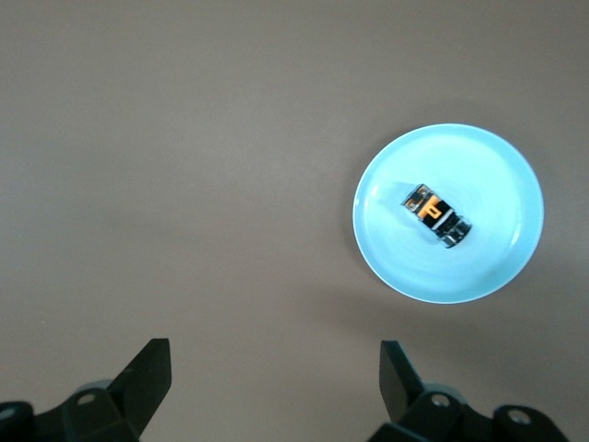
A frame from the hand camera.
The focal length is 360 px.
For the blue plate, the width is 186 mm.
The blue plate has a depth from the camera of 370 mm.
